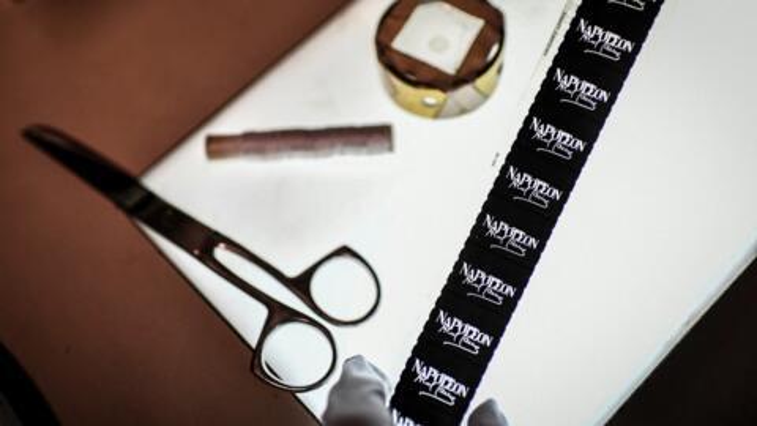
Measure the scissors for me, longest side.
approximately 16.3 cm
How wide is the scissor finger hole at column 297, row 354, so I know how far to open the claw?
approximately 3.1 cm
How far back from the lens is the scissor handle at column 272, row 319?
approximately 52.9 cm
Give me the direct distance from the scissor blade at column 120, row 188 to the scissor finger hole at column 297, row 354.
approximately 10.5 cm
Distance from the scissors at column 208, row 257 to the scissor handle at column 272, row 319?
approximately 3.8 cm
will need to grip the scissor blade at column 120, row 188, how wide is it
approximately 1.3 cm
What's the depth to the scissor blade at column 120, row 188?
approximately 53.2 cm
What's the physical length of the scissor blade at column 120, row 188?
approximately 9.0 cm
